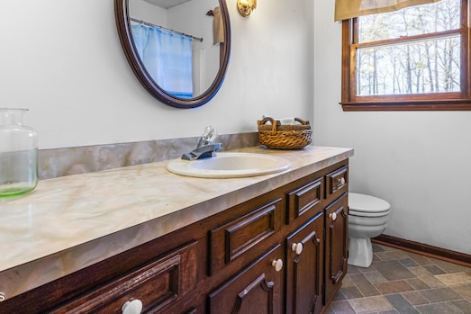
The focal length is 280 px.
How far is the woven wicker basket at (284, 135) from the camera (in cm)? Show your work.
Endpoints: (257, 132), (312, 134)
True size ≈ 32.3 cm
Size in pixels = √((312 - 257)² + (134 - 132)²) = 55 px
Depth = focal length · true size / size in pixels = 280 · 32.3 / 55 = 164.4 cm
